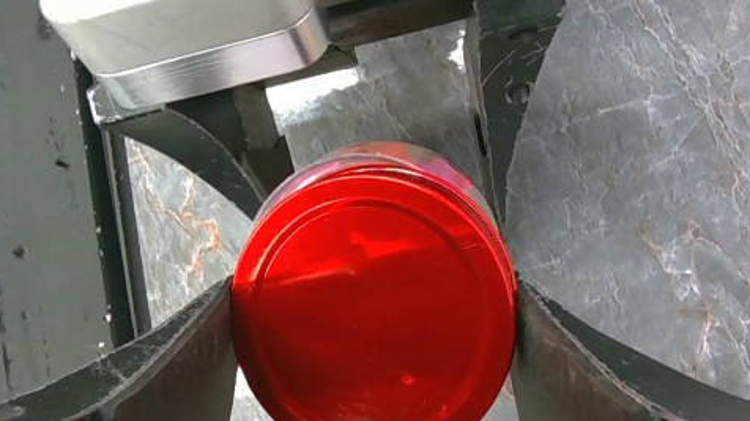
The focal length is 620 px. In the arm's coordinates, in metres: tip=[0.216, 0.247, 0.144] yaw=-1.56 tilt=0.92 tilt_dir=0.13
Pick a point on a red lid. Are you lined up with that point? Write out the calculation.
Red lid: at (374, 286)
Spot straight below the gripper: (375, 301)
Gap right in the picture ≈ 0.002 m
Gap up in the picture ≈ 0.005 m
Picture right, in the arm's axes = (cos(yaw), sin(yaw)) = (cos(-1.56), sin(-1.56)) = (0.011, -1.000)
Picture up, in the arm's axes = (-sin(yaw), cos(yaw)) = (1.000, 0.011)
Move = gap right * picture right + gap up * picture up = 0.002 * (0.011, -1.000) + 0.005 * (1.000, 0.011) = (0.005, -0.002) m
Target = tip + move = (0.216, 0.247) + (0.005, -0.002) = (0.221, 0.245) m
Distance to move = sqrt(0.005^2 + (-0.002)^2) = 0.005 m
Lined up (within 0.02 m)? 0.005 < 0.02, so yes
